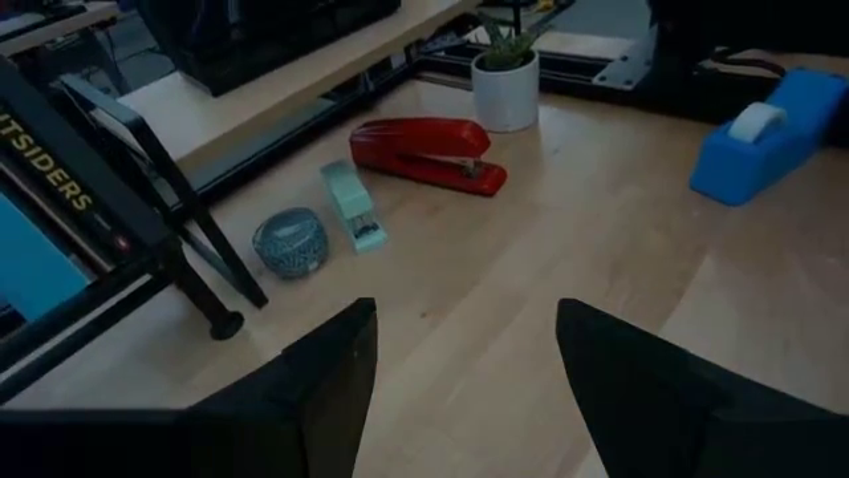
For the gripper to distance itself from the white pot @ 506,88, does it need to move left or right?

left

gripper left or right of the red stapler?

right

